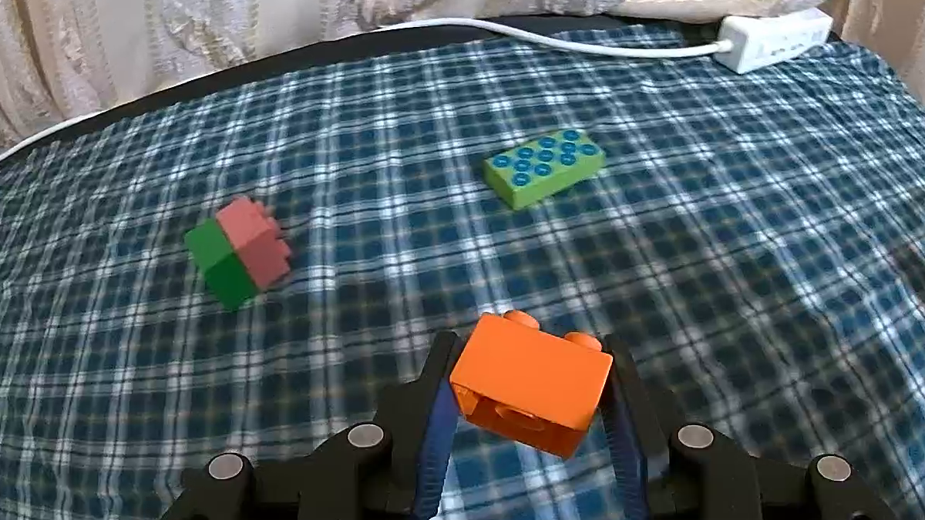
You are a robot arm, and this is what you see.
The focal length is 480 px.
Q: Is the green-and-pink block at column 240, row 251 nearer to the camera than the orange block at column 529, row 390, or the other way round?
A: orange block
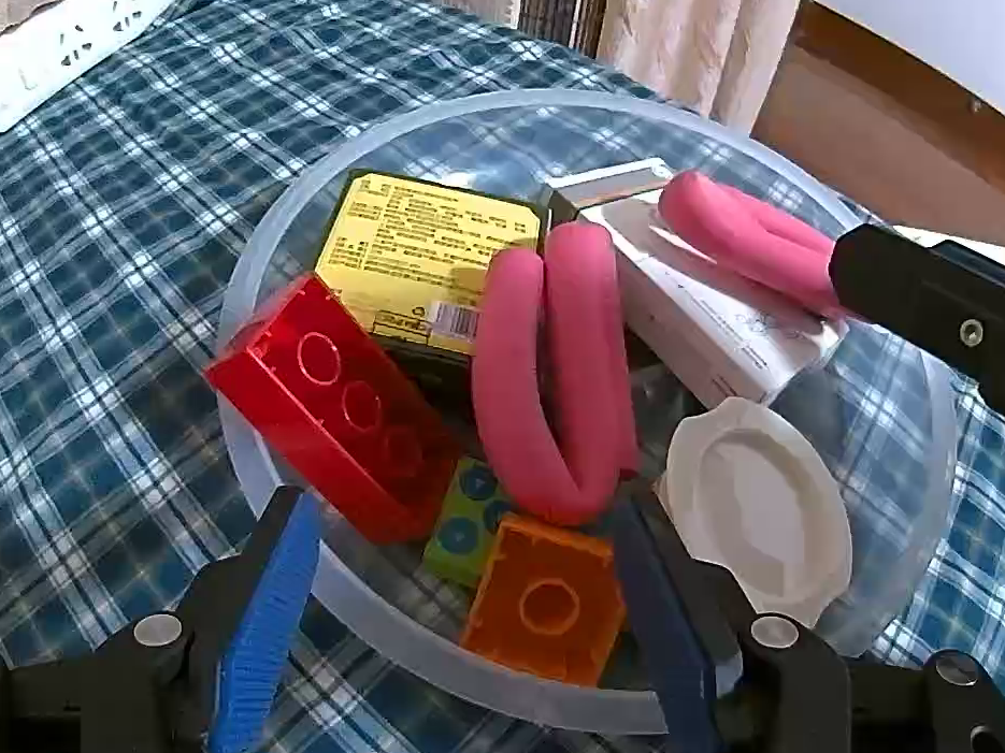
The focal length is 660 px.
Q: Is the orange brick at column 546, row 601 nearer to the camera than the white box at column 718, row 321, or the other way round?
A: orange brick
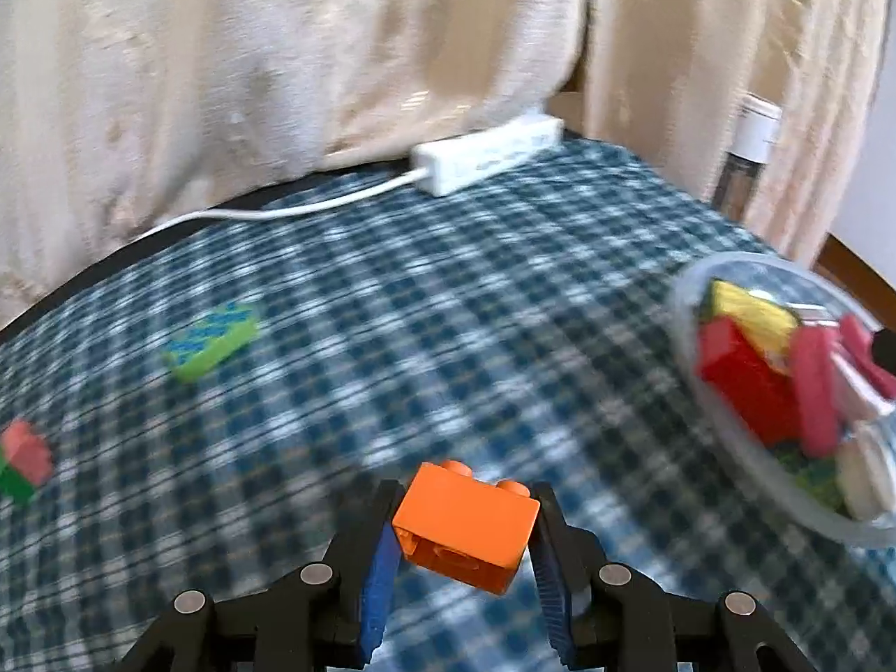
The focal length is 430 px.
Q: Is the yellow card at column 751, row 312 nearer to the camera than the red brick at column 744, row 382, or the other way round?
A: red brick
